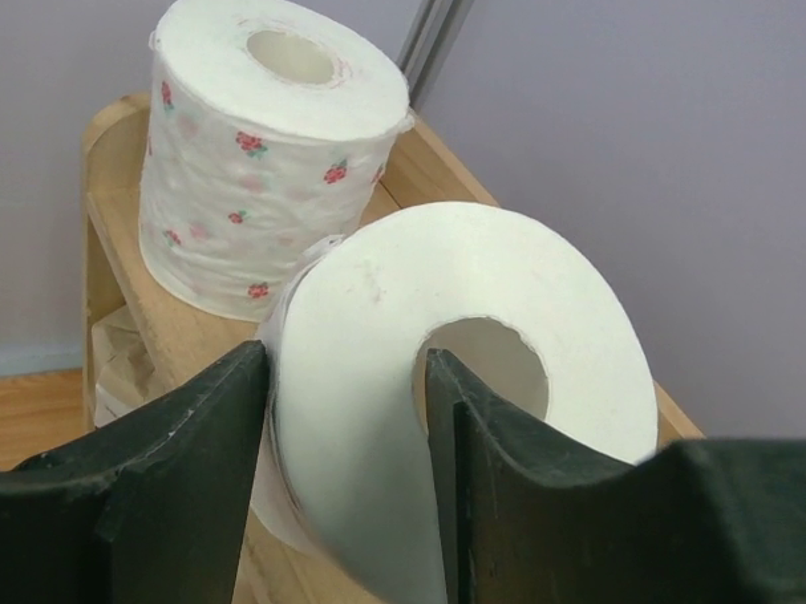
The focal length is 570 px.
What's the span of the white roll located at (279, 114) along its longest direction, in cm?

~14.9 cm.

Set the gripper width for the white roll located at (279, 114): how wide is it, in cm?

~9.6 cm.

